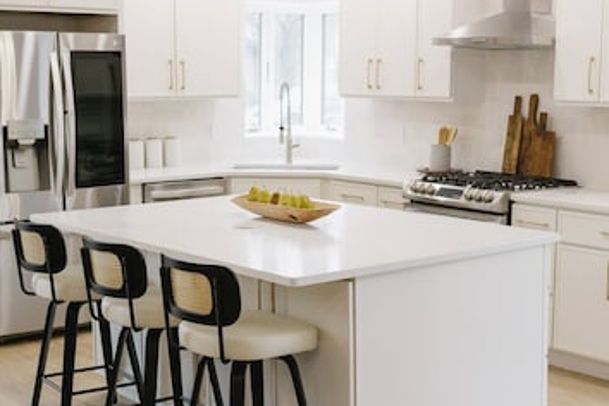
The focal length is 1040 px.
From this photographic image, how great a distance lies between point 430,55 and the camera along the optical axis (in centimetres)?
624

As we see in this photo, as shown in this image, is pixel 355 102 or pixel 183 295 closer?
pixel 183 295

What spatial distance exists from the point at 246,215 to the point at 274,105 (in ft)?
10.9

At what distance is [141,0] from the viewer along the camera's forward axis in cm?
645

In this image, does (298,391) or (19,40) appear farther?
(19,40)

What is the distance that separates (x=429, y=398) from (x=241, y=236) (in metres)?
0.94

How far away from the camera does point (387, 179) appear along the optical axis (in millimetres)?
6178

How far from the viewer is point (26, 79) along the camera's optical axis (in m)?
5.70

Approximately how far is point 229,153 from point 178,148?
0.58 meters

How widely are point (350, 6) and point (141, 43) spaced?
1351 mm

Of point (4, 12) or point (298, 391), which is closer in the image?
point (298, 391)

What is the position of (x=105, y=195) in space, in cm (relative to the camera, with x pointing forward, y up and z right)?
(607, 4, -115)

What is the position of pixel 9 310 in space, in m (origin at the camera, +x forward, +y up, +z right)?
(5.80, -0.60, -1.64)

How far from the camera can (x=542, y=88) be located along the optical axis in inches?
237

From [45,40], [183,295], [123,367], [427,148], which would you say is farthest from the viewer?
[427,148]

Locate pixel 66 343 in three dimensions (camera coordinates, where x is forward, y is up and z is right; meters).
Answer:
(4.37, -0.59, -1.00)

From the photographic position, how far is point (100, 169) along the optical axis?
605cm

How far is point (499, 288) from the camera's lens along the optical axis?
12.7ft

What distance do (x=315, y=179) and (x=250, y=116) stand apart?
4.28ft

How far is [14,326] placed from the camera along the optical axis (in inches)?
230

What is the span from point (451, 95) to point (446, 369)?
9.10 feet

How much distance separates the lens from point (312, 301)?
3.62 metres

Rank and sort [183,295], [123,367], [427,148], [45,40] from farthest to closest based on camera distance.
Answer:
[427,148] > [45,40] > [123,367] > [183,295]
